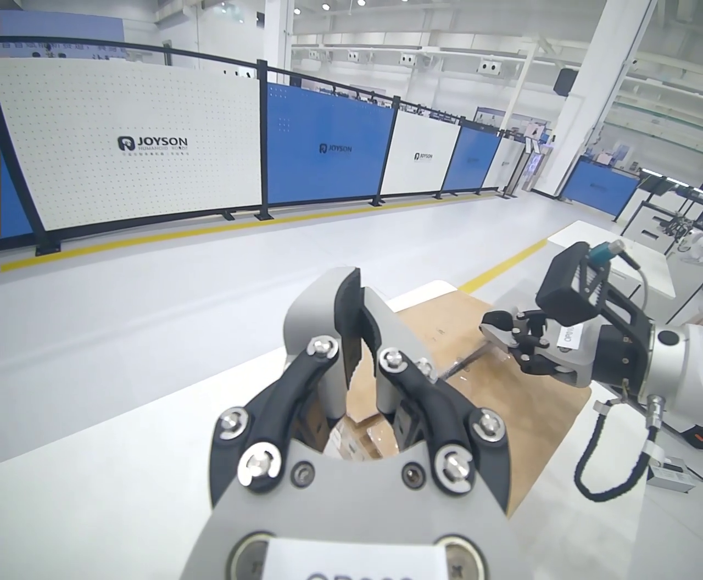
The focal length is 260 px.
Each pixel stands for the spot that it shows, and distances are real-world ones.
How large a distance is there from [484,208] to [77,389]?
179.99 inches

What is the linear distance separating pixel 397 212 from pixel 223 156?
194.9 centimetres

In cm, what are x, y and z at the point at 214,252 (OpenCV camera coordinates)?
(-101.0, -26.5, 180.9)

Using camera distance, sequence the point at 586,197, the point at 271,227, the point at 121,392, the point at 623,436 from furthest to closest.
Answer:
1. the point at 586,197
2. the point at 271,227
3. the point at 121,392
4. the point at 623,436

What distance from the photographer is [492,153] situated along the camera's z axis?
14.258ft

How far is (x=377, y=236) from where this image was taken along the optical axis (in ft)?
8.209

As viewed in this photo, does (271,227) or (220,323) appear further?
(271,227)

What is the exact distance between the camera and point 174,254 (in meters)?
1.714

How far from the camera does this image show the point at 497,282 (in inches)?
87.01

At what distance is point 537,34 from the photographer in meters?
4.399

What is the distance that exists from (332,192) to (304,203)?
1.154 feet

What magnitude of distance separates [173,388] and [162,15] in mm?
6828

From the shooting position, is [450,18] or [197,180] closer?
[197,180]

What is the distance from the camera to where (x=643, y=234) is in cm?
203.3

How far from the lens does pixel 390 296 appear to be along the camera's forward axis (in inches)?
69.54

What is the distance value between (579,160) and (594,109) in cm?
92.1

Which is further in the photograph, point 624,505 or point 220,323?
point 220,323

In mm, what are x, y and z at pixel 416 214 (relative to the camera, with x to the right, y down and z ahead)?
(706, -930, 3219)

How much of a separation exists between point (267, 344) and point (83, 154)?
1.595 meters

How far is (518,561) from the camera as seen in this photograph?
4.4 centimetres

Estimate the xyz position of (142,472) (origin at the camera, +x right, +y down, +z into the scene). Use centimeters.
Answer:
(-26.6, 22.4, 30.1)

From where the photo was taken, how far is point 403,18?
5234 mm

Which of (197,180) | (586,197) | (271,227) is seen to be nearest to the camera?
(197,180)
